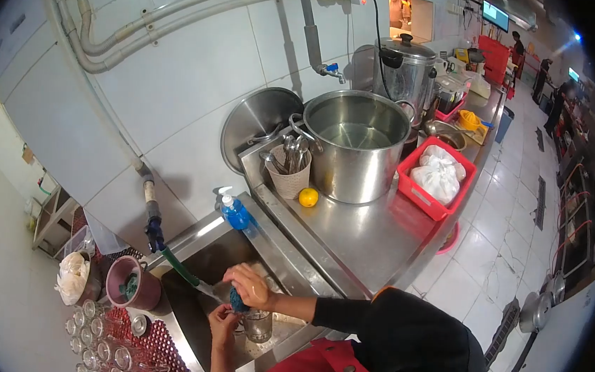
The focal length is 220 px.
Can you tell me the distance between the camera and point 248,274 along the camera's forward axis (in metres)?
0.420

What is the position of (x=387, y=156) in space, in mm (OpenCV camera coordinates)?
(262, -86, 588)

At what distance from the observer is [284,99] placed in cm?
65.6

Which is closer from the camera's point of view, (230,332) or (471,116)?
(230,332)

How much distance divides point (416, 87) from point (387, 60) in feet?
0.430

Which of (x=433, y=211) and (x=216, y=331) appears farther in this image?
(x=433, y=211)

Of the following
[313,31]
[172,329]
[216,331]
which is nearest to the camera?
[216,331]

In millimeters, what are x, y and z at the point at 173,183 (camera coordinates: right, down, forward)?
(-371, -8, 581)

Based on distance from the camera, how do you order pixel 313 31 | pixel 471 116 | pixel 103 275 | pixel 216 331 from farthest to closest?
pixel 471 116 > pixel 103 275 > pixel 313 31 > pixel 216 331

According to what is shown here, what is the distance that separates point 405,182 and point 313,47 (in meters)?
0.483

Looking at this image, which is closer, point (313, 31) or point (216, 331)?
point (216, 331)

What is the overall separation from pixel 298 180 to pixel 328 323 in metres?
0.410

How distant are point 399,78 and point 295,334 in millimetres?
825

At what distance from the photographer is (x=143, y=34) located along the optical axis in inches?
11.38

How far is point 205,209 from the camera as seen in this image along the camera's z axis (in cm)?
71.1

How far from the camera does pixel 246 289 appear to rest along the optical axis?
0.400 metres

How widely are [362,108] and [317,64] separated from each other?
1.769ft

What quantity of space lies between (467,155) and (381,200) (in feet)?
2.019

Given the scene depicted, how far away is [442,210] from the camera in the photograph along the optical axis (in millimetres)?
548

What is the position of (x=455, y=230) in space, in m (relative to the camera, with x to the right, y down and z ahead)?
(1.024, 0.277, 1.108)

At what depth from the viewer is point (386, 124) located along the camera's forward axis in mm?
761

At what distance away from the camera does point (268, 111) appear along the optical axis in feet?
2.168

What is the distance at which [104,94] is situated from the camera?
30.4 cm
